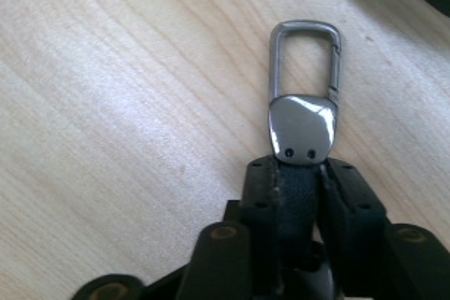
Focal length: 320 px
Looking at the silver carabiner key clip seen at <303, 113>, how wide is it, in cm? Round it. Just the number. 2
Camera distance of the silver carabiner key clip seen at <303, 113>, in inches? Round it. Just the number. 3
